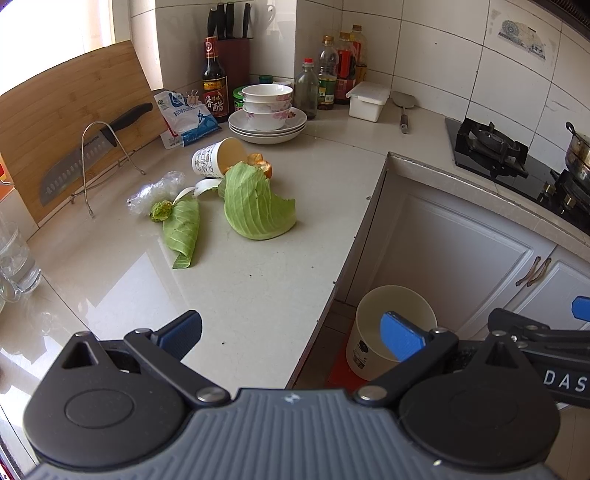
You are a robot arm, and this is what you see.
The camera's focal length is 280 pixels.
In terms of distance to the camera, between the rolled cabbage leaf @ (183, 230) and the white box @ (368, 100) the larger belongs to the white box.
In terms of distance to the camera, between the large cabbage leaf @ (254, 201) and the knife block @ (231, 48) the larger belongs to the knife block.
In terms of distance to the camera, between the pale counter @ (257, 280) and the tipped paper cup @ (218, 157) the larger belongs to the tipped paper cup.
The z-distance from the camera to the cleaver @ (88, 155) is 37.9 centimeters.
